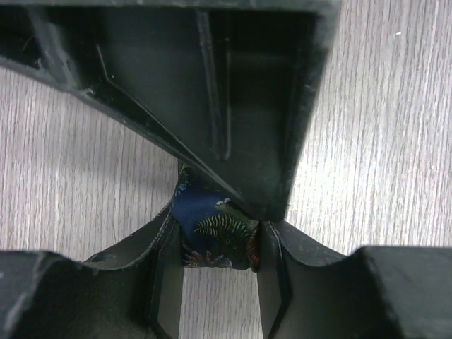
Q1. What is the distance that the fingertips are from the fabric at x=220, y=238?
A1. 4.0 centimetres

